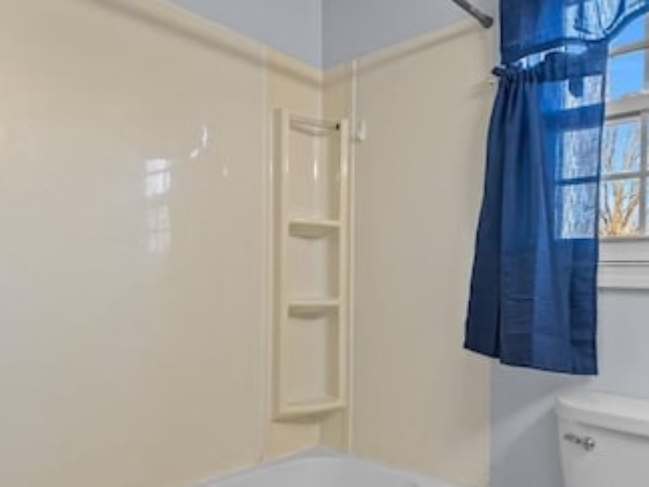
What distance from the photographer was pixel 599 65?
144cm

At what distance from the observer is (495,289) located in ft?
5.19

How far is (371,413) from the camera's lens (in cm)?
203

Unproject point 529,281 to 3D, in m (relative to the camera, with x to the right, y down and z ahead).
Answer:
(0.57, 0.11, 1.47)

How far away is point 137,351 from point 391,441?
3.04ft

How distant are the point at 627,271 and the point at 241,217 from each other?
126 centimetres

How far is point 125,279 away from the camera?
1712mm

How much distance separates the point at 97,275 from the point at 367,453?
3.72 ft

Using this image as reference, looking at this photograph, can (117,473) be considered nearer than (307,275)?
Yes

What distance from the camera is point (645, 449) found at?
119cm

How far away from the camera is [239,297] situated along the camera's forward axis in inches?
78.5

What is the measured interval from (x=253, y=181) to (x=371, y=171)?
436 millimetres

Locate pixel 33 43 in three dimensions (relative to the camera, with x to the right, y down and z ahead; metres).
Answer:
(-0.75, -0.52, 1.57)

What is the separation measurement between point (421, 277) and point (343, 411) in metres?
0.63

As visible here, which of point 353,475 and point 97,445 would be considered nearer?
point 97,445

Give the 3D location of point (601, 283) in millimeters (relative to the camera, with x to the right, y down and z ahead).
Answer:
(773, 112, 1462)

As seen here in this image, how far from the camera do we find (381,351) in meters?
2.02

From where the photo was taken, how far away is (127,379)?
170 cm

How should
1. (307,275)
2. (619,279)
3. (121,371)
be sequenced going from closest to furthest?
(619,279) < (121,371) < (307,275)

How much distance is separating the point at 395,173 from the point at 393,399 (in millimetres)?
821

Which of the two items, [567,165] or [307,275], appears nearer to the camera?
[567,165]

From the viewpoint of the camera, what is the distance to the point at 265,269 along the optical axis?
6.82 ft

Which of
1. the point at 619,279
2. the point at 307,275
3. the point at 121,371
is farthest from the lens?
the point at 307,275
